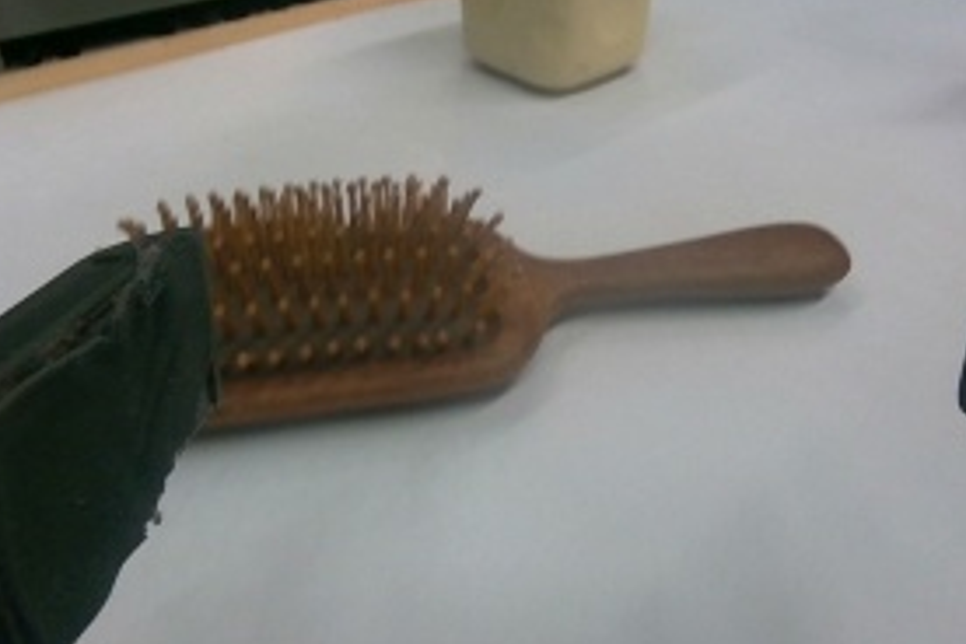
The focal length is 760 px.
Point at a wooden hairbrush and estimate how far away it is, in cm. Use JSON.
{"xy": [386, 309], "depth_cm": 20.6}
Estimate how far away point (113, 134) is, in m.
0.345
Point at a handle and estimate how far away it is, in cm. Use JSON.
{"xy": [768, 260], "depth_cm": 24.5}
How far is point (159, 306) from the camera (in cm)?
7.2
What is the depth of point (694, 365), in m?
0.230
